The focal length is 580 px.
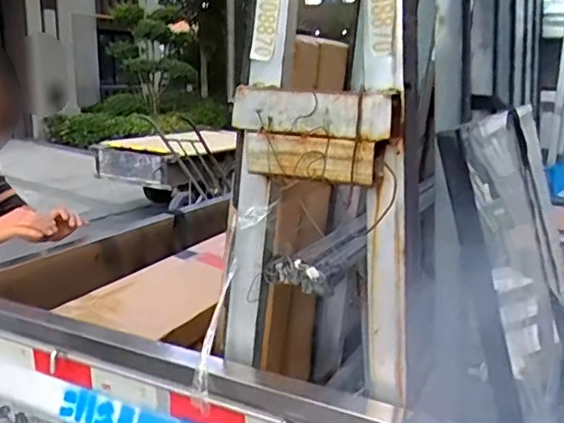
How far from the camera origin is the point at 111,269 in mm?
1725

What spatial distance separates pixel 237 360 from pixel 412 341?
23.39 inches

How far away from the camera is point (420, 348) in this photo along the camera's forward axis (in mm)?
1370

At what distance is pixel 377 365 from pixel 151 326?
0.634 metres

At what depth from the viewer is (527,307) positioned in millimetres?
1842

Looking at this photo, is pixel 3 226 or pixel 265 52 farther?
pixel 3 226

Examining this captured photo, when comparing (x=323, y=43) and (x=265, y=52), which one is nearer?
(x=265, y=52)

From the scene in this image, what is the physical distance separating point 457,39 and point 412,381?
2.612 ft

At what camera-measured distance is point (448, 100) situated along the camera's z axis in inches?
44.99

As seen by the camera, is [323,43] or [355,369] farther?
[355,369]

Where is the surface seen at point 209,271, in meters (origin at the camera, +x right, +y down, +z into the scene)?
(-0.189, 0.158, 1.509)

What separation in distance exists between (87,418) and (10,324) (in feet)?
0.781

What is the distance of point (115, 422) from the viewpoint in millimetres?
1026

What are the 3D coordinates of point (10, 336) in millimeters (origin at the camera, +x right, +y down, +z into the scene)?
(-532, 245, 1131)

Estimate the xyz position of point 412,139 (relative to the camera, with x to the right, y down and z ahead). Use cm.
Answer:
(38.1, -20.9, 168.1)

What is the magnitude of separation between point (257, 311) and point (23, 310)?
470 millimetres

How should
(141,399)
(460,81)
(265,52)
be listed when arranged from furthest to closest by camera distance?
(460,81), (141,399), (265,52)

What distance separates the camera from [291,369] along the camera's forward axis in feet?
4.567

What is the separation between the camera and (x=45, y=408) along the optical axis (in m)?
1.101

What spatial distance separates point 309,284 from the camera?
0.889 m

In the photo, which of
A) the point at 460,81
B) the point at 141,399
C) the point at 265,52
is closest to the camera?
the point at 265,52

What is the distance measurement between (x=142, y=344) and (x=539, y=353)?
3.787 feet

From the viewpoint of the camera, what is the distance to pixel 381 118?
0.745 meters
